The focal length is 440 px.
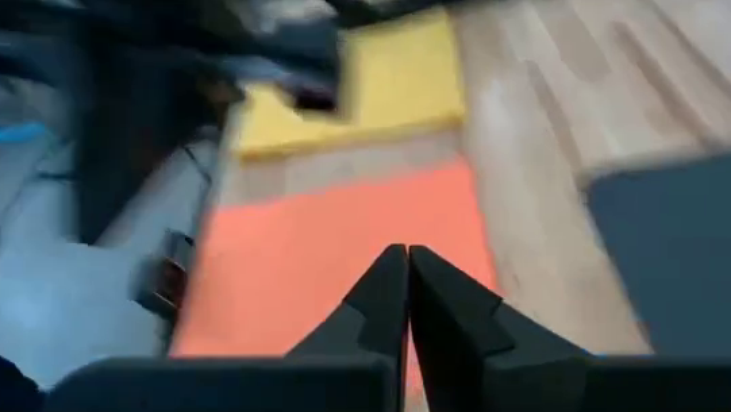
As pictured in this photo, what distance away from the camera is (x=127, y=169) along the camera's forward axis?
0.554ft

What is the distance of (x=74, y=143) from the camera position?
168 millimetres

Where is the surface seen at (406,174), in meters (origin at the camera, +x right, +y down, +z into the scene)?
(0.045, -0.035, 0.485)

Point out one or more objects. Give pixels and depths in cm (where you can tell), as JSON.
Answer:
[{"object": "yellow sheet", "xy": [356, 89]}, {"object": "orange sheet", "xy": [329, 251], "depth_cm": 44.8}]

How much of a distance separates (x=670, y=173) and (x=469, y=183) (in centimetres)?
18.1

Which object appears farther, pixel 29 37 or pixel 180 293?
pixel 180 293

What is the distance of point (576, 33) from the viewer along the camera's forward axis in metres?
0.558

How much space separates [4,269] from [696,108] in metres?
2.636

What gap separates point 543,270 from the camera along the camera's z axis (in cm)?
37.3

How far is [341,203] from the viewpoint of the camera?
0.485 m

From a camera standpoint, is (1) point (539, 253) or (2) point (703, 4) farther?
(2) point (703, 4)

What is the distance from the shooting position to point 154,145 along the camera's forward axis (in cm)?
17.5

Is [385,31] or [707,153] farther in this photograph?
[385,31]

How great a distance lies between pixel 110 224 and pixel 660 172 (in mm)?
438

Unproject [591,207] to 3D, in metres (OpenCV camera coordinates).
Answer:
(0.206, 0.001, 0.397)

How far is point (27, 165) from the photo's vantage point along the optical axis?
2.624 meters

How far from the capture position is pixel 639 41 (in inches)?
20.29

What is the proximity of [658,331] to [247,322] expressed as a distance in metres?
0.345
